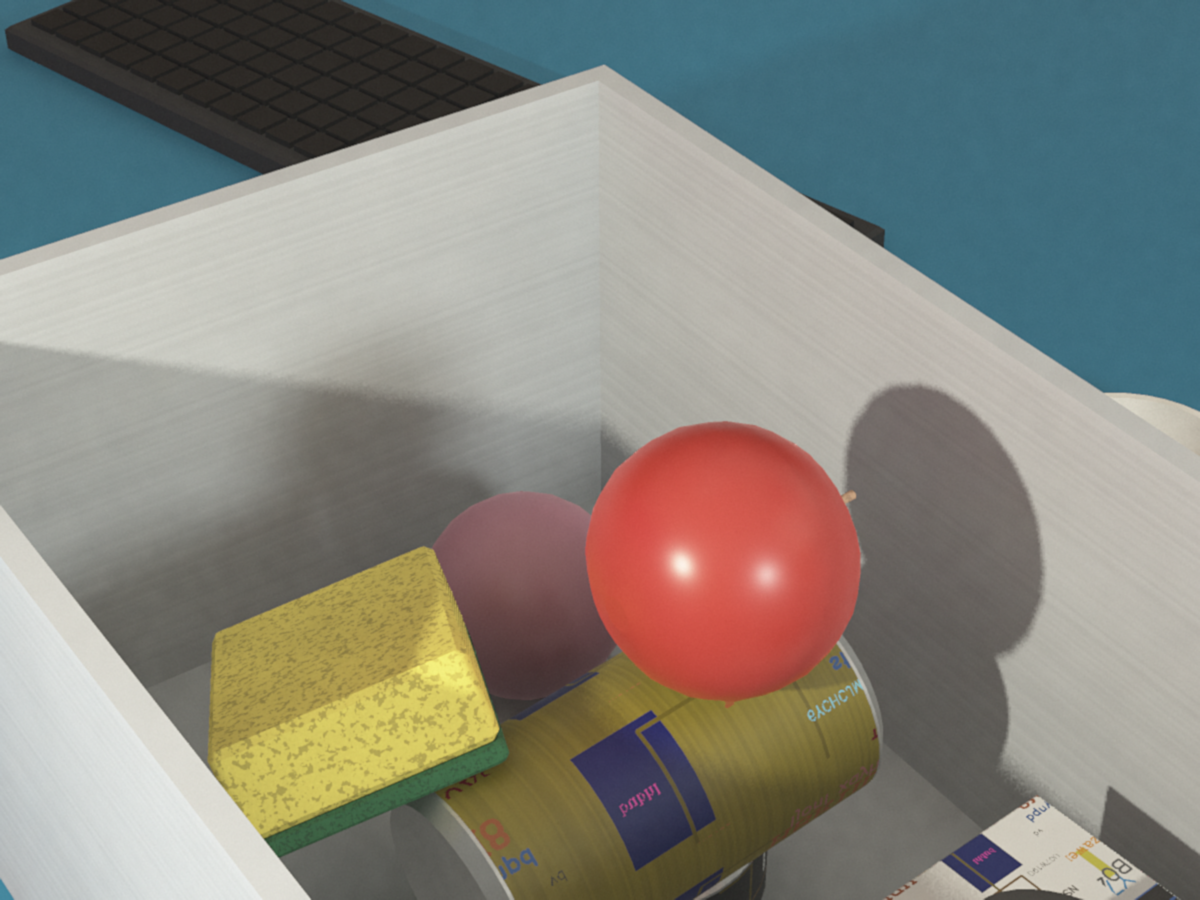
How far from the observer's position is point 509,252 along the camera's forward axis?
747 mm

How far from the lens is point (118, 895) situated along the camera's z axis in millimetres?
561

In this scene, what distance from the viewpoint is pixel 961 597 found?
0.663m

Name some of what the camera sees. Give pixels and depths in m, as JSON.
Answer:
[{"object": "can", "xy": [643, 788], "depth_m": 0.580}, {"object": "sponge", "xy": [349, 703], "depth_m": 0.566}]

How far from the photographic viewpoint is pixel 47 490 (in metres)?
0.687

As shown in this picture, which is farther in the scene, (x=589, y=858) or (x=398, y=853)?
(x=398, y=853)

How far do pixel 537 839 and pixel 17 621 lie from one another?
5.40 inches

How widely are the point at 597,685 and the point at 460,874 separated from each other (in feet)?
0.207

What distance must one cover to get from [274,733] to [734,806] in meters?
0.120

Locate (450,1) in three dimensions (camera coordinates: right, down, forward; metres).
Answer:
(-0.076, -0.229, 1.169)

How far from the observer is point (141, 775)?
1.641 ft

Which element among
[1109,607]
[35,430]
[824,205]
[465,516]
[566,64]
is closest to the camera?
[1109,607]

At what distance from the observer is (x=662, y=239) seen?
734 mm

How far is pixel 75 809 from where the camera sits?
1.862ft

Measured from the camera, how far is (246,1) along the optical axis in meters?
1.131

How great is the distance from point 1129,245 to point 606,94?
33.1 centimetres

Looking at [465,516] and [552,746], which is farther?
[465,516]

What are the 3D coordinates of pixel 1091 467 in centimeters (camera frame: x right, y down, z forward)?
(12.7, 0.5, 59.4)
